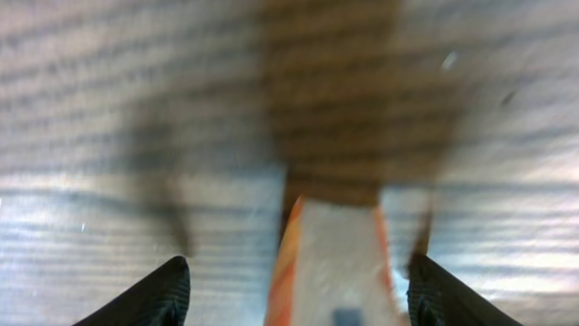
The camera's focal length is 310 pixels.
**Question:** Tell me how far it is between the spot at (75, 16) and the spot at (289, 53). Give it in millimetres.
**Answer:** Roughly 48 millimetres.

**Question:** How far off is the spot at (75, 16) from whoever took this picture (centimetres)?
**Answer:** Roughly 6.8 centimetres.

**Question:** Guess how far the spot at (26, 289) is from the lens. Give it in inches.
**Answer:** Roughly 4.8 inches.

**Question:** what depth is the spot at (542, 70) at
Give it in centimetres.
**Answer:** Roughly 6.4 centimetres.

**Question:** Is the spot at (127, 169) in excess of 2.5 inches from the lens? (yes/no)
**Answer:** Yes.

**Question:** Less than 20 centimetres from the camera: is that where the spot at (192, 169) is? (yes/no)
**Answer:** Yes.

